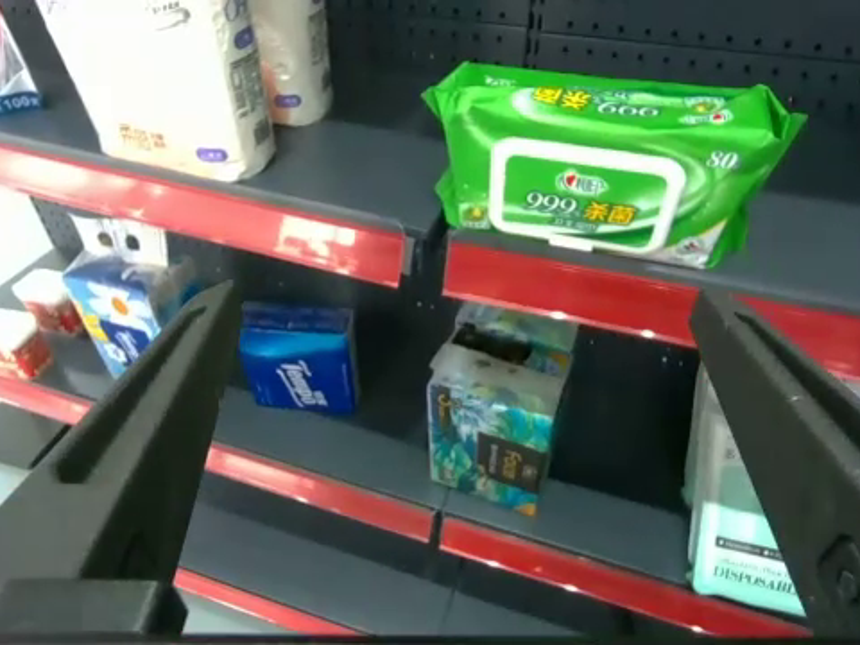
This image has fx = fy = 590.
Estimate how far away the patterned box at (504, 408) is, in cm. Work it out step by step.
Physical size ≈ 12.9 cm
Edge pixels: (428, 391), (553, 420)
Apparent size = √((553 − 428)² + (420 − 391)²) = 128 px
Depth = focal length × physical size ÷ apparent size = 590 × 12.9 ÷ 128 = 59.5 cm
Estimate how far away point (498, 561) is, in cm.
67.1
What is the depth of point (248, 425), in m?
0.801
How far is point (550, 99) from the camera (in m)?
0.358
